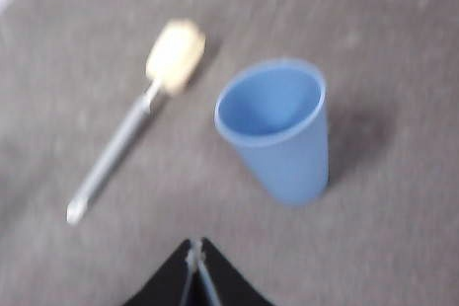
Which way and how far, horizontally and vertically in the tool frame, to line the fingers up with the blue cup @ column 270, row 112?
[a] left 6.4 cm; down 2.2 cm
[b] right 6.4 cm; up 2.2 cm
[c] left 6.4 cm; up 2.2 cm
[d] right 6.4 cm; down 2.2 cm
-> d
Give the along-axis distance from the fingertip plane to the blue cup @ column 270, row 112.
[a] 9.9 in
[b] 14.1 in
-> a
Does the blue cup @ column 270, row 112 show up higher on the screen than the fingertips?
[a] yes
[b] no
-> a
